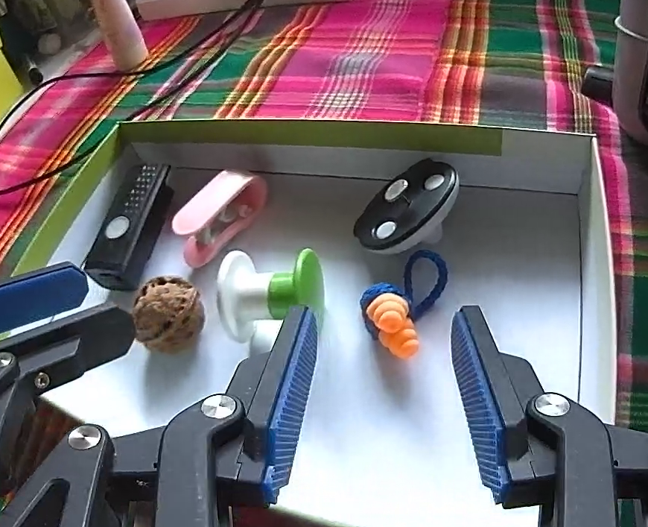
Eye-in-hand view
- Please compute the straight-line distance between the blue-and-orange knitted charm at 393,317 and the spot at pixel 54,144. Round it.
- 12 inches
- Of the blue-and-orange knitted charm at 393,317 and the spot at pixel 54,144, which lies nearer to the camera?
- The blue-and-orange knitted charm at 393,317
- The spot at pixel 147,222 or the spot at pixel 501,138, farther from camera?
- The spot at pixel 147,222
- How far back from the lens is the spot at pixel 415,173? Round it.
- 7 inches
- Compare the depth of the spot at pixel 565,297 and the spot at pixel 491,228; which is closer to the camera?
- The spot at pixel 565,297
